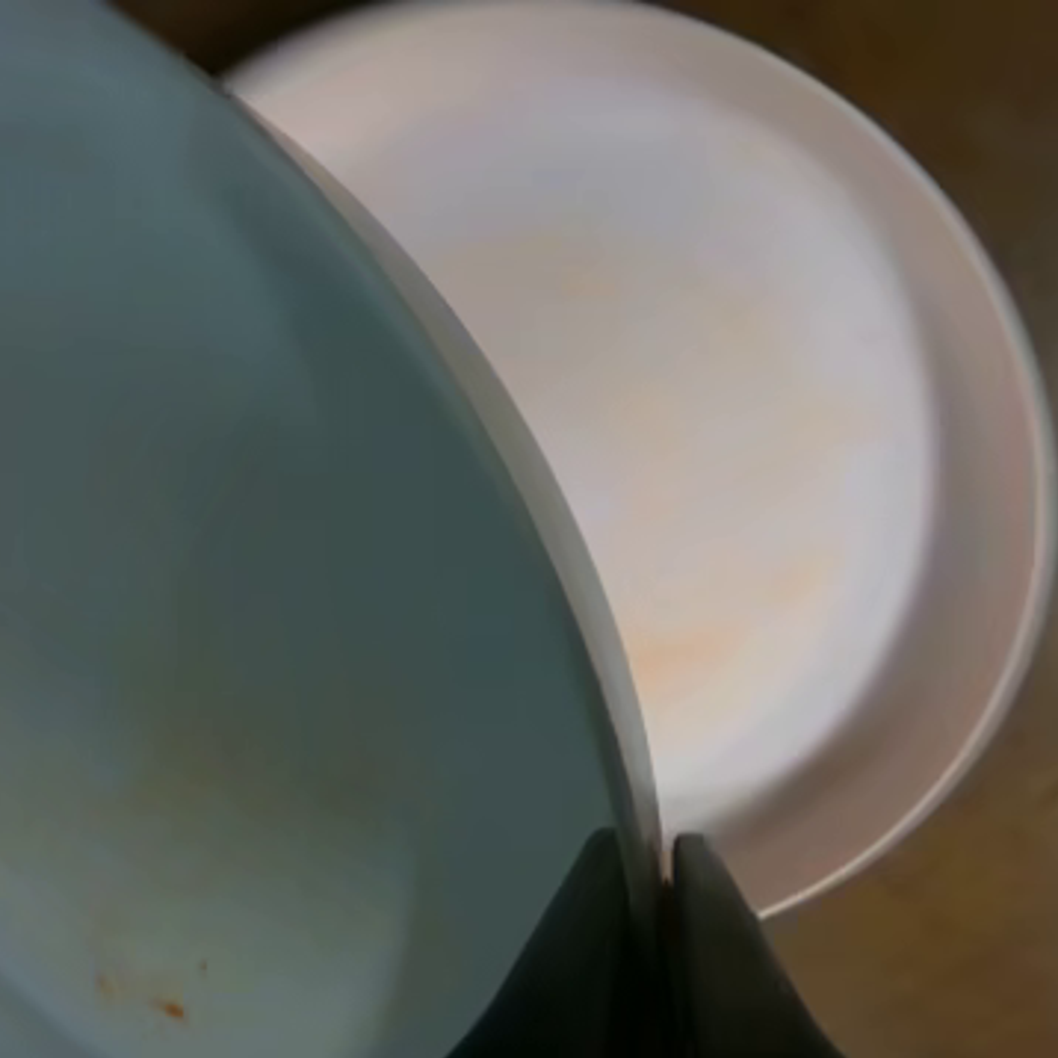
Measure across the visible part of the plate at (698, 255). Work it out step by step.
Actual size ≈ 9.1 cm
Opposite edges: (554, 466), (964, 225)
Size in pixels = √((964 - 554)² + (466 - 225)²) = 476 px
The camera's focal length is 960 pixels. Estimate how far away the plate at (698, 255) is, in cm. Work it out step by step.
Distance from the camera = focal length × actual size / size in pixels = 960 × 9.1 / 476 = 18.4 cm
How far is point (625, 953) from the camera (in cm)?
7.0
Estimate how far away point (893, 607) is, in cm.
20.5
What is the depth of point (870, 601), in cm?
20.5
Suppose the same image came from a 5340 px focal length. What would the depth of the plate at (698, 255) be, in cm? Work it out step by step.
Distance from the camera = focal length × actual size / size in pixels = 5340 × 9.1 / 476 = 102.1 cm
